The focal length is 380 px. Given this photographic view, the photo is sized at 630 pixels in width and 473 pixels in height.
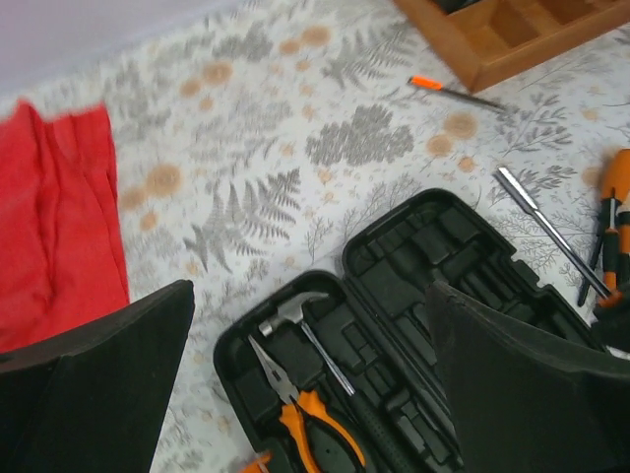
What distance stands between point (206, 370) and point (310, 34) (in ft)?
1.492

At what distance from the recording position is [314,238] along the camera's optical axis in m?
0.421

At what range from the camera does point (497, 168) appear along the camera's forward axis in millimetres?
441

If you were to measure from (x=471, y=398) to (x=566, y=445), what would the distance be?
4.0cm

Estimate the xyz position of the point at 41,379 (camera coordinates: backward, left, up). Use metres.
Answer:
(-0.067, 0.049, -0.025)

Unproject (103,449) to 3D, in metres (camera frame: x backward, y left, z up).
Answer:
(-0.087, 0.049, -0.048)

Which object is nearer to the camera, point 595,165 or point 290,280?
point 290,280

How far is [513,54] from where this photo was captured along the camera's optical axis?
44.2cm

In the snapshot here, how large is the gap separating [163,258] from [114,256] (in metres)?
0.053

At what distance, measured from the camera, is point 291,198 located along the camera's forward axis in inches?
17.33

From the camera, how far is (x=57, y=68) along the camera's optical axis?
52.9 cm

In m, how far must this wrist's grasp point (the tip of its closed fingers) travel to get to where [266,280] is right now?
0.263

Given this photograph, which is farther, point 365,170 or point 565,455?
point 365,170

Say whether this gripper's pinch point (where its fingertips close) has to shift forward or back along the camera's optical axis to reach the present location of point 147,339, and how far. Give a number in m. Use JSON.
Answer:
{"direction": "back", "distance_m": 0.040}

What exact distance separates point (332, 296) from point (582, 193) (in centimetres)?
30.7

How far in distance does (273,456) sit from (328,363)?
0.090 meters

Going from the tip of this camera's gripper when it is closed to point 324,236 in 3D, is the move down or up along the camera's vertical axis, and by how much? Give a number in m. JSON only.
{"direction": "up", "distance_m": 0.025}

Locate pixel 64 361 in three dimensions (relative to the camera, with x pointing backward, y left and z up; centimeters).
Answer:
(-7.5, 5.0, -2.4)

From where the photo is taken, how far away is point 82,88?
20.39 inches

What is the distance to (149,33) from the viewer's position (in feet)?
1.793

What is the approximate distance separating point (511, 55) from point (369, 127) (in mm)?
181

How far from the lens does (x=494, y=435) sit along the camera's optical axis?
9.3 cm

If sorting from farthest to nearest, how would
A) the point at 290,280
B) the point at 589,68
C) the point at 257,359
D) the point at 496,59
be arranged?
the point at 589,68 → the point at 496,59 → the point at 290,280 → the point at 257,359

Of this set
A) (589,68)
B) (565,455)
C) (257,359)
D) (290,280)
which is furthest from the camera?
(589,68)

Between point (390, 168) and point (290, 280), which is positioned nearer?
point (290, 280)

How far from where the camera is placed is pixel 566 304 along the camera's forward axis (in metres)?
0.348

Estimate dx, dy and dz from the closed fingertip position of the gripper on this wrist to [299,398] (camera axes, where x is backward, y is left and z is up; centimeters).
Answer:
(-18.9, 1.2, -12.1)
